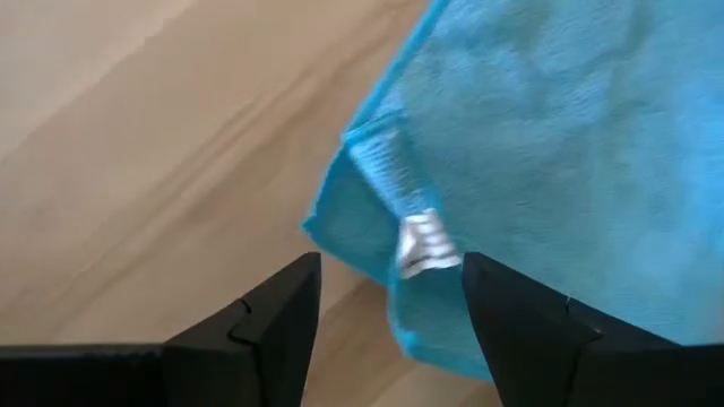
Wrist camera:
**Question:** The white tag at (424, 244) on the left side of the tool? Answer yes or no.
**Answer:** No

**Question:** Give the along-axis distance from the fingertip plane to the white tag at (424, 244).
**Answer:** I'd say 0.019 metres.

